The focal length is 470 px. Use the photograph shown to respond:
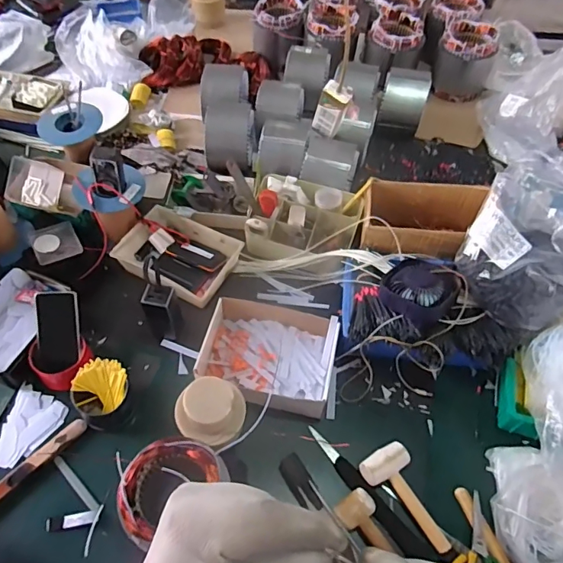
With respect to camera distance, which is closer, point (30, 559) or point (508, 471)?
point (30, 559)

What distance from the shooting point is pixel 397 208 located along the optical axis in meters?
1.050

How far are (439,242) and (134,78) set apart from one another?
3.278 ft

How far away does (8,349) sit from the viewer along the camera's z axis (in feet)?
2.884

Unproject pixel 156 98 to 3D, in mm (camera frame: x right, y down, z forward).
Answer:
(-377, -543, 1403)

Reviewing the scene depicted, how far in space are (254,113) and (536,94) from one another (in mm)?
689

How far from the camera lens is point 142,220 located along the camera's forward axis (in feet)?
3.429

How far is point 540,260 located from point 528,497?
0.379m

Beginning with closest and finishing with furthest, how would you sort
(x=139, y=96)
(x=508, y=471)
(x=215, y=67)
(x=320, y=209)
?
1. (x=508, y=471)
2. (x=320, y=209)
3. (x=215, y=67)
4. (x=139, y=96)

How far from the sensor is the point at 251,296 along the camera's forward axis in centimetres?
103.3

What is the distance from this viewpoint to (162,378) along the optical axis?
898 mm

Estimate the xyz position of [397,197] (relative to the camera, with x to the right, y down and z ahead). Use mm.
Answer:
(249, -178, 1038)

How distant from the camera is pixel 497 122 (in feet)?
4.369

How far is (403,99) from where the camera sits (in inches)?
48.99

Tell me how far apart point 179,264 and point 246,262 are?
0.154 m

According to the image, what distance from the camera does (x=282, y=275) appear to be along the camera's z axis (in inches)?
41.06

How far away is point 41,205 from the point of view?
1.030m

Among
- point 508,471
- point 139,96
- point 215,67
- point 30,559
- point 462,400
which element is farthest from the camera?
point 139,96

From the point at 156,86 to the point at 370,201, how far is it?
0.803 m

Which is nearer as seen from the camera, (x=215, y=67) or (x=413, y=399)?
(x=413, y=399)

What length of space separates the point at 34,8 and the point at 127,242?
106.1 centimetres

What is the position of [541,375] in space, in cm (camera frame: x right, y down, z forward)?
(42.6, 15.7, 79.1)
